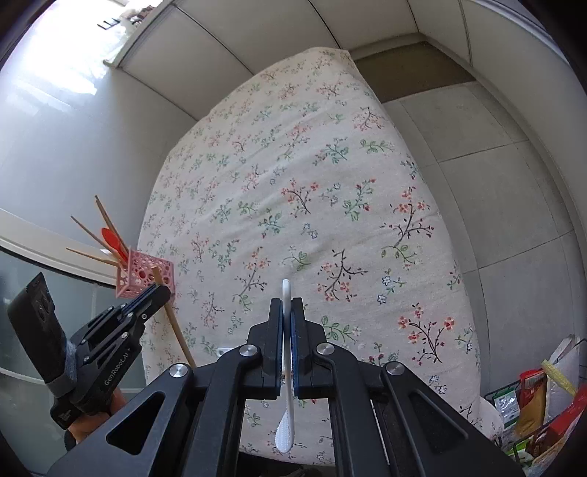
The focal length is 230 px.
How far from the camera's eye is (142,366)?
1.510 ft

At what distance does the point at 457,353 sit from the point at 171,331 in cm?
43.6

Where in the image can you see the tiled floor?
[495, 184]

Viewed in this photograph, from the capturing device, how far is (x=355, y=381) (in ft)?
0.201

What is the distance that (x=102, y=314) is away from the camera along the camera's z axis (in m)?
0.179

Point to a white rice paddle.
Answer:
(286,422)

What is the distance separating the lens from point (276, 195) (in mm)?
309

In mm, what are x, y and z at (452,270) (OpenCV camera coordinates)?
(157, 21, 171)

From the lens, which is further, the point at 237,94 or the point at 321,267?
the point at 237,94

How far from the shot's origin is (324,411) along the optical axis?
19.4 cm

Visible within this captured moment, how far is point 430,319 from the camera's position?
0.552 feet

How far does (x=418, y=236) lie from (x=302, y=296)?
14.0cm

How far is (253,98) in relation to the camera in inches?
17.21

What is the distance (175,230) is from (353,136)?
39.6 centimetres

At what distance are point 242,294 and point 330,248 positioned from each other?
13.4cm

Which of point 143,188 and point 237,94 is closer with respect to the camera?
point 237,94

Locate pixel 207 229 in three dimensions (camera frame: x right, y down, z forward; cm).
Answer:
(-13.8, -3.2, 37.5)

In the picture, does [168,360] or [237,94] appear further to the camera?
[237,94]

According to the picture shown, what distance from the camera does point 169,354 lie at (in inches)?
13.94
